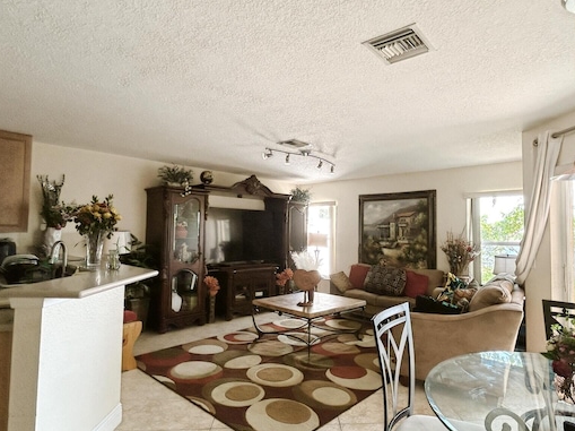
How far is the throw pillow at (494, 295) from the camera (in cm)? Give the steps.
Edge pixels: (471, 299), (513, 288)
Real size ≈ 36.2 cm
Size in the image = √((513 − 471)² + (299 − 288)²) = 43 px
Focal length ≈ 330 px
Distance = focal length × real size ÷ size in the image = 330 × 36.2 ÷ 43 = 277.8 cm
